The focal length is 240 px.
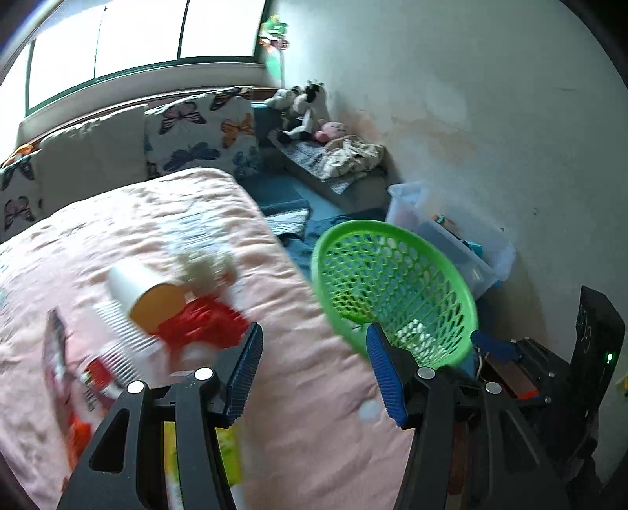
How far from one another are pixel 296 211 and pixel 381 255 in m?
0.567

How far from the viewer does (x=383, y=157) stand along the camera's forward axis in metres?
1.005

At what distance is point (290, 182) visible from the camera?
115.5cm

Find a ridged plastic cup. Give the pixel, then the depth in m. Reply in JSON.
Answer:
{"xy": [122, 330], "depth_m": 0.127}

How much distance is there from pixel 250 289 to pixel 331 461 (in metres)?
0.201

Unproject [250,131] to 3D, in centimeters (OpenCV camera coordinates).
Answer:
(-31.8, -68.7, 105.9)

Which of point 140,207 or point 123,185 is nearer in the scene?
point 140,207

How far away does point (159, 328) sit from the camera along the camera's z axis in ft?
0.574

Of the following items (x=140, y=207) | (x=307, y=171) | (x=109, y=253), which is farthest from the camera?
(x=307, y=171)

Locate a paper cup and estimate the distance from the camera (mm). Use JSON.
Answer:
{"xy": [145, 298], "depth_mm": 167}

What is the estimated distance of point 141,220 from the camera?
321mm

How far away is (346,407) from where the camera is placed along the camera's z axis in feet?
0.635

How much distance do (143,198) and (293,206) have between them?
65.9cm

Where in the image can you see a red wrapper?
(59, 353)

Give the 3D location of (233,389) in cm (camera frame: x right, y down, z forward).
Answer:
(-2.6, 4.0, 6.9)

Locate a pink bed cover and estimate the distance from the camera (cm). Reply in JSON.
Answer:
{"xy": [165, 220], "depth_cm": 33.4}

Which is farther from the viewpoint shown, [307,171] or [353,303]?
[307,171]

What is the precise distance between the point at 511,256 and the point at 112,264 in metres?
0.977

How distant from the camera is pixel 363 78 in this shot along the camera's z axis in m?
0.891

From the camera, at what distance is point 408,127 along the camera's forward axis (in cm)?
84.7

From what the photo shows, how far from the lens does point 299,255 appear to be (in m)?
0.761
